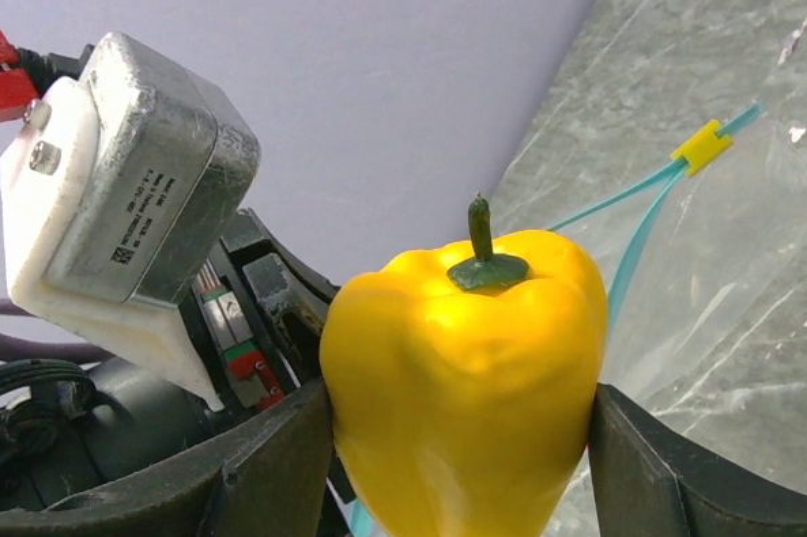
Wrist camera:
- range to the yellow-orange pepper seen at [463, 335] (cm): 12
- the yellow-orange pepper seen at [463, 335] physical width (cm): 7
